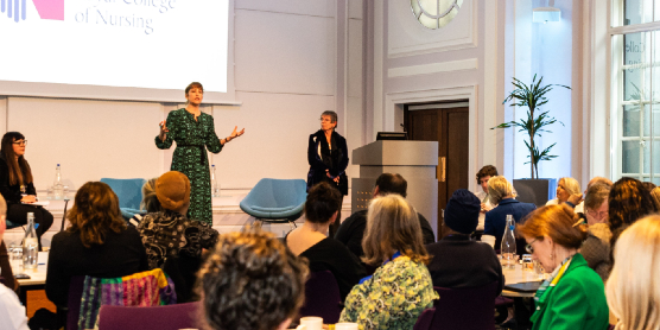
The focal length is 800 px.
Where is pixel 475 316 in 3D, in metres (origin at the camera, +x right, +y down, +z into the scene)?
(0.60, 0.63, 3.39)

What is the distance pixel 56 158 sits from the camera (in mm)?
8808

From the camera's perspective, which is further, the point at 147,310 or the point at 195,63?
the point at 195,63

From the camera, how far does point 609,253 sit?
3232 mm

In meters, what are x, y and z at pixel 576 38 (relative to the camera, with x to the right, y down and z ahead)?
(2.76, -1.42, 9.12)

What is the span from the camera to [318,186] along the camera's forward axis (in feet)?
13.5

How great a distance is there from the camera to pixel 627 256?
175 centimetres

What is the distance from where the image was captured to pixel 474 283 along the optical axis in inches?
134

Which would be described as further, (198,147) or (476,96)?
(476,96)

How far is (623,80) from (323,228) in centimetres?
610

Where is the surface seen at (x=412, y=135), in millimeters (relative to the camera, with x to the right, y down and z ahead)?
(1092, -387, 10727)

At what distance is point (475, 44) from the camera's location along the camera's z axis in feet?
31.2

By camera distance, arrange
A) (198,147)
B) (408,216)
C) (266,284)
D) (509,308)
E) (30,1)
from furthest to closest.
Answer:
(30,1) → (198,147) → (509,308) → (408,216) → (266,284)

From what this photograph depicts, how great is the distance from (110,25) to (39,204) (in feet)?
7.88

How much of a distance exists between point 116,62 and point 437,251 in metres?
6.35

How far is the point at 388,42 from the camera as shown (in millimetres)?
10599

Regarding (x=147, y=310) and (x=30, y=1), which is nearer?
(x=147, y=310)

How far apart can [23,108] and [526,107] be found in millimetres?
5586

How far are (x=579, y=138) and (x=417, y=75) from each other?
2172mm

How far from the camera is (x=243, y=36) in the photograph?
9.92 metres

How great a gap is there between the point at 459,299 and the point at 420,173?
436 cm

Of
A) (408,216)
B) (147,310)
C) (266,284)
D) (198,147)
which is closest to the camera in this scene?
(266,284)

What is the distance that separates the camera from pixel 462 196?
12.7 ft
